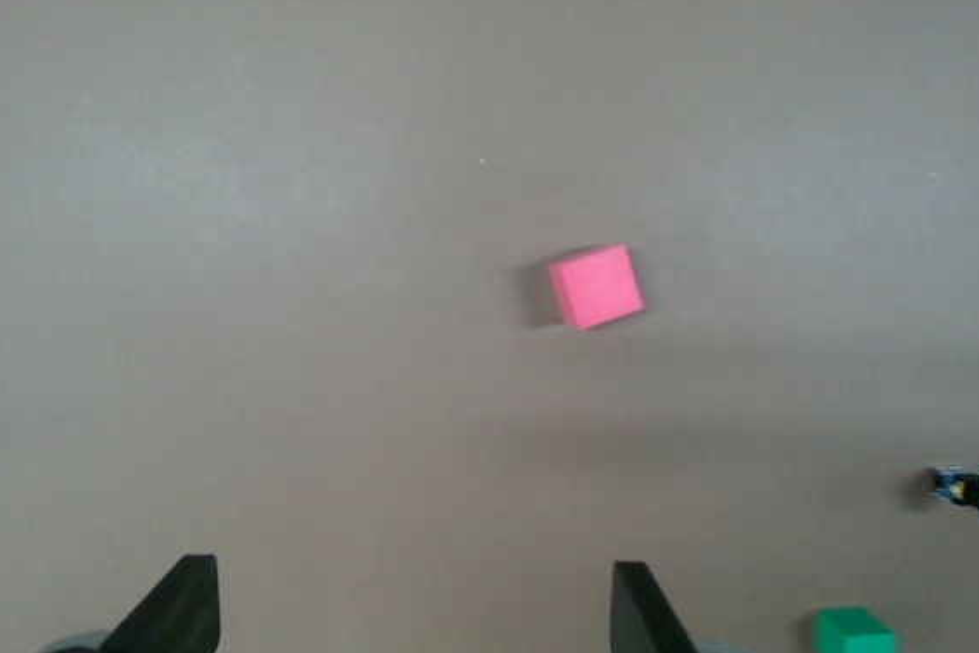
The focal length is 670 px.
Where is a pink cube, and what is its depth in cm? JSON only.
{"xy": [596, 282], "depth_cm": 58.1}
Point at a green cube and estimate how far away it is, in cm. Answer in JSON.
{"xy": [857, 645], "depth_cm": 65.0}
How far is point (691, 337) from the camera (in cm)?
65.1
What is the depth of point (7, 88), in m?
0.596
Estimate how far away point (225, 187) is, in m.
0.616
